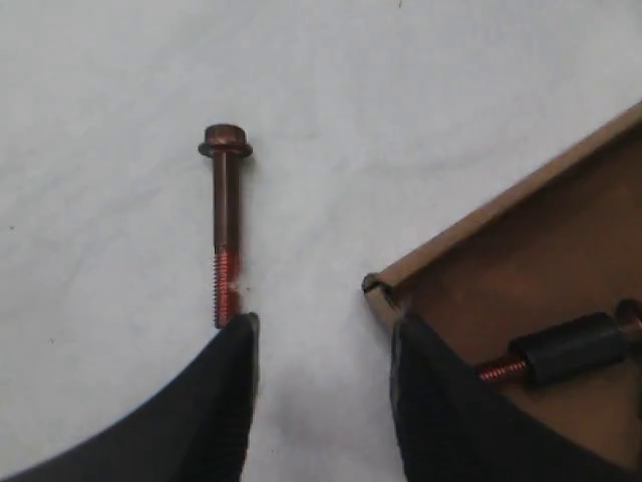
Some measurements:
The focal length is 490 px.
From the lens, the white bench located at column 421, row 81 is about 0.208 m away.
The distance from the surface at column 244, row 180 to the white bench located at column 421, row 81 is 0.086 m.
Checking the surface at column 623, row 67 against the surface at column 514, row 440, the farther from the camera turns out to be the surface at column 623, row 67.
